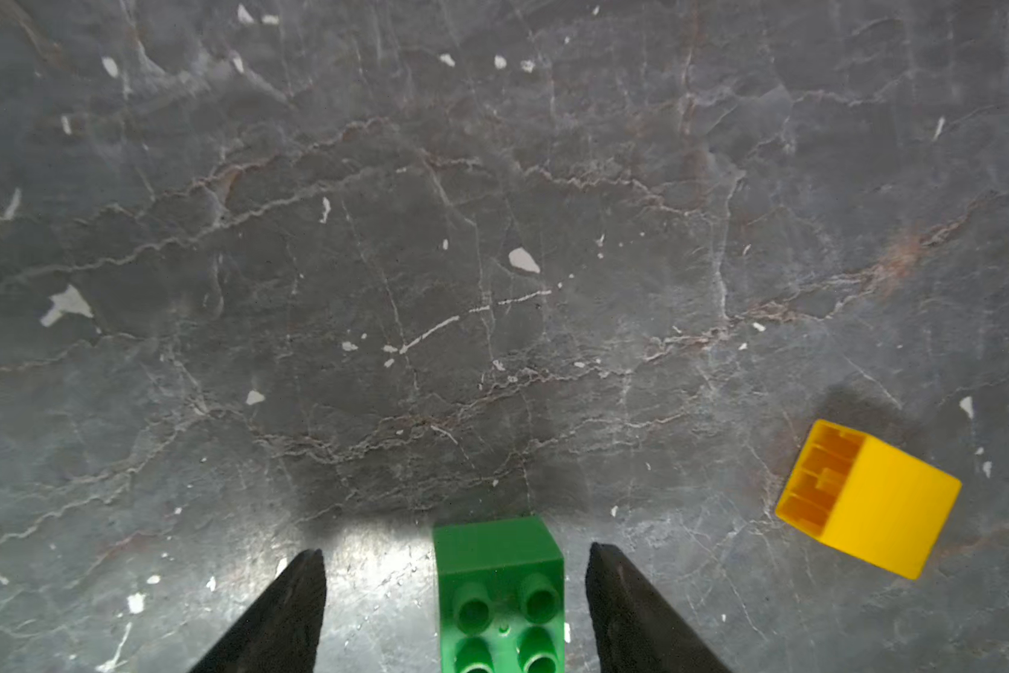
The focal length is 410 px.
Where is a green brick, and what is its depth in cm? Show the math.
Location: (500, 560)
Endpoints: (439, 611), (563, 605)
Apparent span = √((563 − 439)² + (611 − 605)²) = 124 px
Real span ≈ 2.8 cm
Distance = focal length × real span ÷ apparent span = 410 × 2.8 ÷ 124 = 9.3 cm
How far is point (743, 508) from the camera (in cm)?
12.7
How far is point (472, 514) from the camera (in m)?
0.114
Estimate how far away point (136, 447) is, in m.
0.099
